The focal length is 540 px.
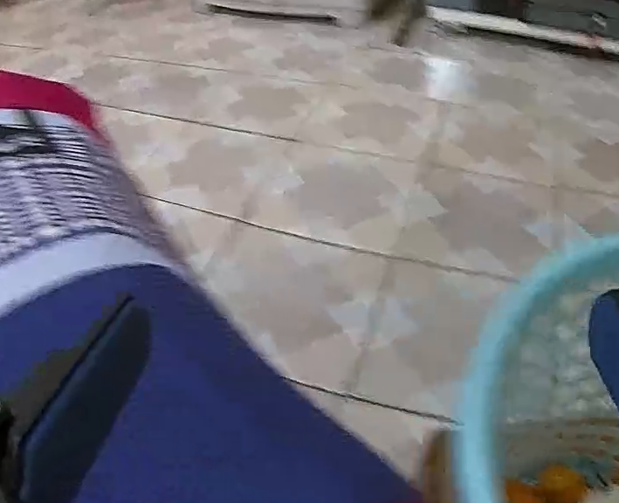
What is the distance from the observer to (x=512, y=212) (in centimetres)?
104.0

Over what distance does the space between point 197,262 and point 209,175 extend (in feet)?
0.872

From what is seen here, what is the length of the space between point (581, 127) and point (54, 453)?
4.777ft

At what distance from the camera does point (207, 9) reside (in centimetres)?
193.0

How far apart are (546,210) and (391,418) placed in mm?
574

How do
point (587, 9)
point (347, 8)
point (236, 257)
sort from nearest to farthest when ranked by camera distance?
point (236, 257) → point (587, 9) → point (347, 8)

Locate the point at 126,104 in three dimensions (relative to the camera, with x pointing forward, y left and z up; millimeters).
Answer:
(1416, 522, 392)

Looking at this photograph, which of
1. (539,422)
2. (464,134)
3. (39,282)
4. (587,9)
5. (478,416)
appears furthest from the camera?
(587,9)

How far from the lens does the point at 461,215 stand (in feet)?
3.415

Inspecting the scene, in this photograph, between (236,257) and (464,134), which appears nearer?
(236,257)

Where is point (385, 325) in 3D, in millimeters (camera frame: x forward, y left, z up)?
(858, -119, -120)

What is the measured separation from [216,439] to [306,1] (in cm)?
181.4

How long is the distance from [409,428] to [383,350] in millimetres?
141

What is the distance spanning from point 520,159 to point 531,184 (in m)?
0.096

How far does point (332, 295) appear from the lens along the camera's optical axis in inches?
35.76

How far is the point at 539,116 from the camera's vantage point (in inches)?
51.83

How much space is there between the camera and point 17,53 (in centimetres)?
175.4

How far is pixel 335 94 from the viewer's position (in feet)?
4.664

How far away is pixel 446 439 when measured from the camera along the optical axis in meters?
0.408

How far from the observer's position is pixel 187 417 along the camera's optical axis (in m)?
0.197

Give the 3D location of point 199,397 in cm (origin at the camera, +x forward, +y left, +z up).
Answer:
(20.5, 4.4, -5.9)

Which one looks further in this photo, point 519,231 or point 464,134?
point 464,134

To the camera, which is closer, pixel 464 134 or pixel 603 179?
pixel 603 179
